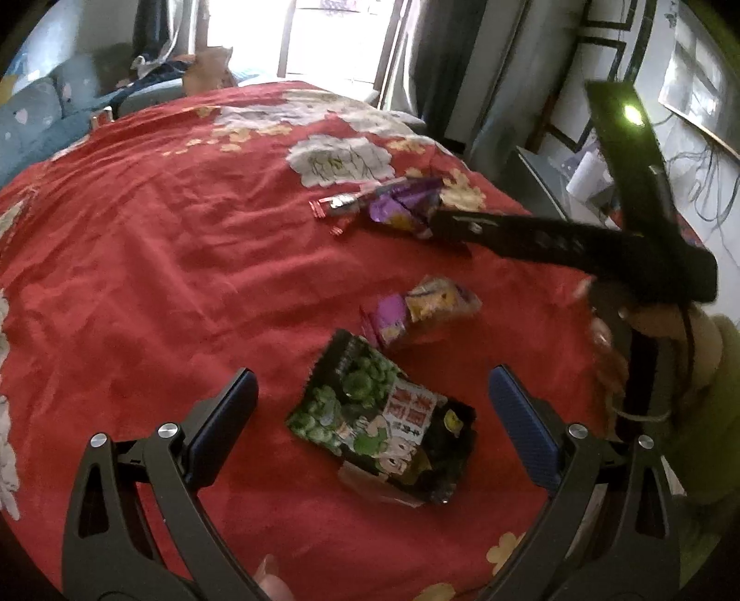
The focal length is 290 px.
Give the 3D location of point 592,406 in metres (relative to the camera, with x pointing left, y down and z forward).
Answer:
(-0.147, 0.074, 0.134)

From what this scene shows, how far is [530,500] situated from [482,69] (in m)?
2.168

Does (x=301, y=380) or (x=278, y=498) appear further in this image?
(x=301, y=380)

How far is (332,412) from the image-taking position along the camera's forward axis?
0.364 ft

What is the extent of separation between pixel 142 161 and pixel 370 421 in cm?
32.5

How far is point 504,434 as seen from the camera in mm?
119

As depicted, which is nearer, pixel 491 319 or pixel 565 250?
pixel 565 250

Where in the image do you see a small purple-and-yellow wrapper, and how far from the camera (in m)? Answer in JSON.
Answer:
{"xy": [416, 314], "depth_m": 0.136}

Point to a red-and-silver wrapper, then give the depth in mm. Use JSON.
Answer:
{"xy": [337, 205], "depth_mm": 197}

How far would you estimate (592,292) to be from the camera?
12.6 centimetres

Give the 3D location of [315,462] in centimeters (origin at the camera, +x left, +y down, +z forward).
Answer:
(2.2, 6.8, 10.0)

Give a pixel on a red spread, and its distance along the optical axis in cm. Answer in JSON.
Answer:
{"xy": [162, 258], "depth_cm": 14.5}

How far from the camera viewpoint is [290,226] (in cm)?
18.7

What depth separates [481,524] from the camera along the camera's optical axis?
0.088 m

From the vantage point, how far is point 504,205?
27.4 centimetres

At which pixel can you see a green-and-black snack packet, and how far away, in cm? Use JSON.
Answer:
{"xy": [383, 426], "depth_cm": 10.9}

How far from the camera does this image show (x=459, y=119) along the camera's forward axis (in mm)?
1710

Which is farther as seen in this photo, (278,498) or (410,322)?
(410,322)

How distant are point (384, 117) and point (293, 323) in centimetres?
36.3

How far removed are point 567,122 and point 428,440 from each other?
1.916 meters

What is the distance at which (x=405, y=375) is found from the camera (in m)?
0.118
